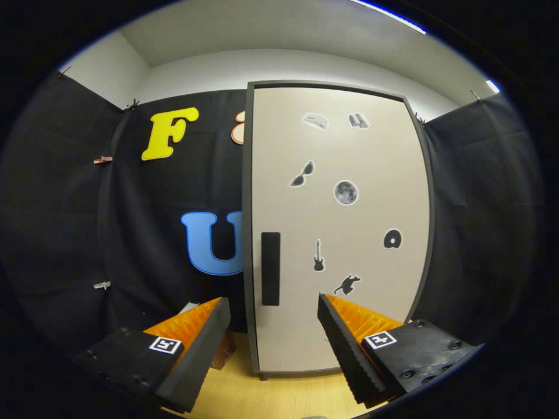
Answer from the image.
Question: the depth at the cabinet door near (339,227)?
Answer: 30cm

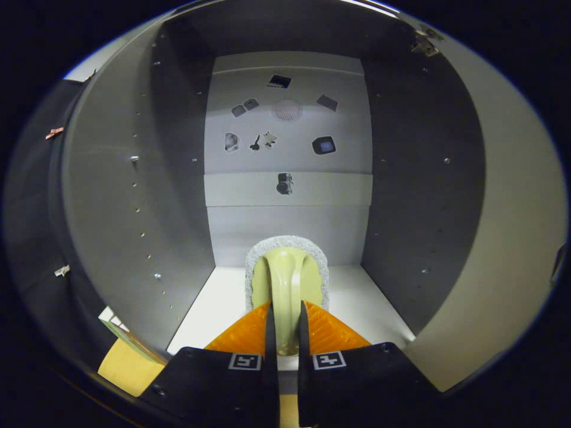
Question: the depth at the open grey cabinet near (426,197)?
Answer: 21cm

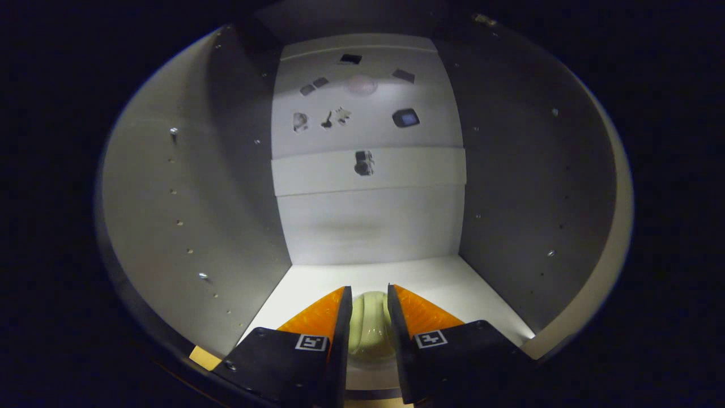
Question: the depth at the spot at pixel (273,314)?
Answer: 19cm

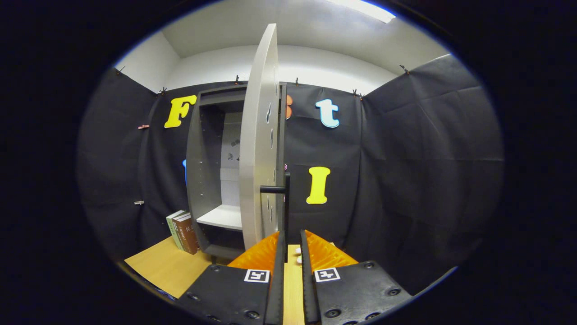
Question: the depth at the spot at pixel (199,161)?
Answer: 54cm

